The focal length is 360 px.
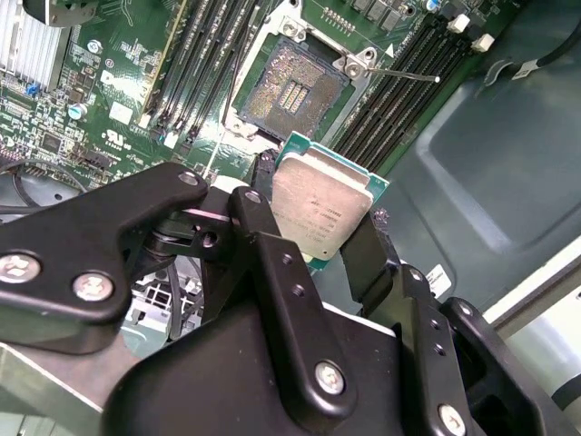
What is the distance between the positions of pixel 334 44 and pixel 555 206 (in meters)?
0.15

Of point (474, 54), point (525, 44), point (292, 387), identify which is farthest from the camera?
point (474, 54)

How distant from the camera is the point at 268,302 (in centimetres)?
7.6

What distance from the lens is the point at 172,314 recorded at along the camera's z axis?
24.7 centimetres

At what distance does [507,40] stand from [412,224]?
0.12 meters

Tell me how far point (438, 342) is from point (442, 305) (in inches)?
1.22

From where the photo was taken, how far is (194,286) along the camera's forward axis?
0.34m

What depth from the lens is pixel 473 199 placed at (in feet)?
0.62

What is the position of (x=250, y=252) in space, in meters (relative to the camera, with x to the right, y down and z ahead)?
(-0.010, 0.009, 0.090)

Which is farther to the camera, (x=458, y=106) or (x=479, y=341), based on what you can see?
(x=458, y=106)

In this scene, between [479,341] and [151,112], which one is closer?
[479,341]

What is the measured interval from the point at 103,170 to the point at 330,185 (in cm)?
19.5

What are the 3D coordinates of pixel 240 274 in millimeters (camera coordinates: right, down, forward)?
(-13, 15, 92)

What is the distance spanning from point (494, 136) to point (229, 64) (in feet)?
0.53

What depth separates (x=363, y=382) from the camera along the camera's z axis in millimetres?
75

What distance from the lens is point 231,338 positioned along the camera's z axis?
6.9 centimetres

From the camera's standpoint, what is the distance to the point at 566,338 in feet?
1.04

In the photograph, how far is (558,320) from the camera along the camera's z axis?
32.9 cm

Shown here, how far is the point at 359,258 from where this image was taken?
0.472ft

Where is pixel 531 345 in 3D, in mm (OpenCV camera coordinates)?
(231, 124, 339)

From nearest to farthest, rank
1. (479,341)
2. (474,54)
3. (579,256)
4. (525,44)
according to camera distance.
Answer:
(479,341) < (579,256) < (525,44) < (474,54)

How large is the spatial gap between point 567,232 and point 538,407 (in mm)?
78

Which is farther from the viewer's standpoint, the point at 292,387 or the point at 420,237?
the point at 420,237
